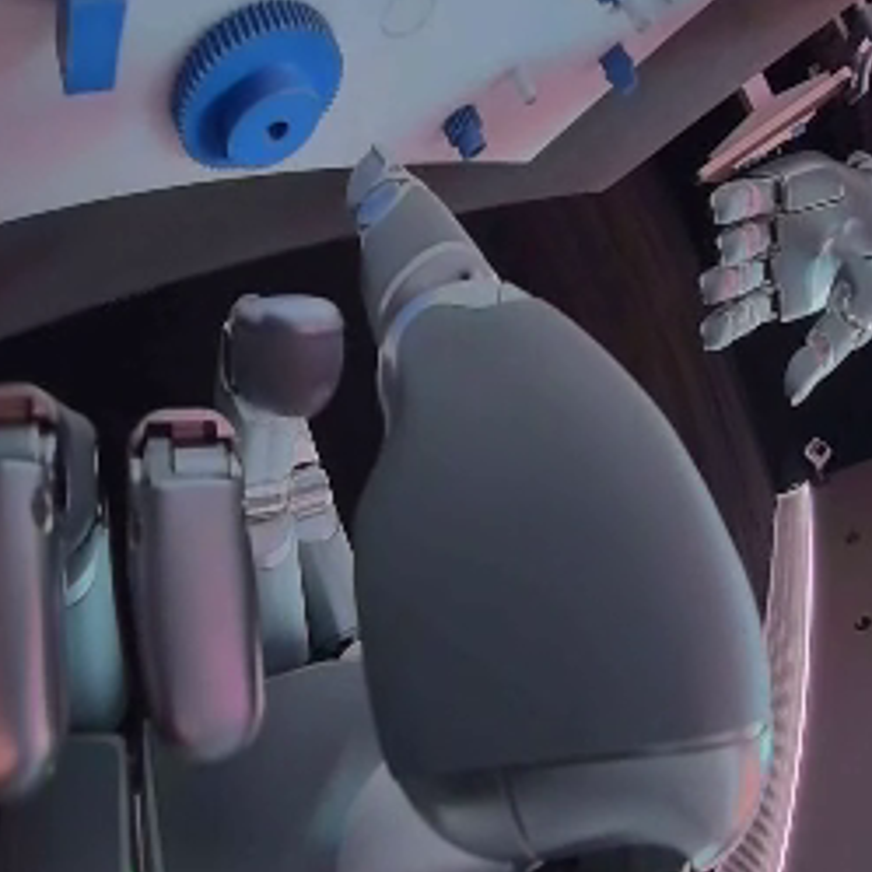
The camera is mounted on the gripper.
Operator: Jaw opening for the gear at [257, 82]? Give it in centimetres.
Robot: 5.7
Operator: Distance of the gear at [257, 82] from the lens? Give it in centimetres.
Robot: 13.1
